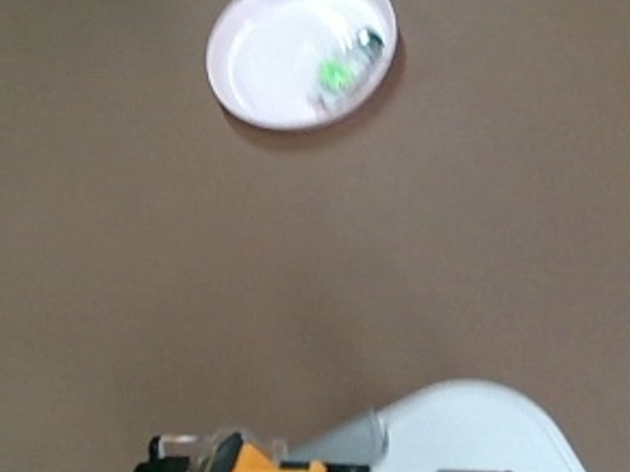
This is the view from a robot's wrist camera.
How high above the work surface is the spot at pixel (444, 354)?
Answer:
Relative to the work surface, the height of the spot at pixel (444, 354) is 0.0 in.
